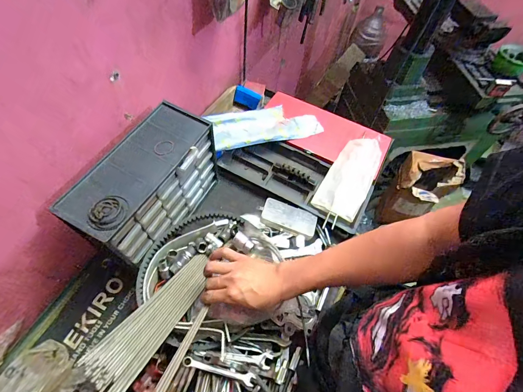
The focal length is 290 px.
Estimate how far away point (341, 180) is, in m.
0.742
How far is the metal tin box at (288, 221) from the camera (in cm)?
69.1
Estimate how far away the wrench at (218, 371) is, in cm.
50.4
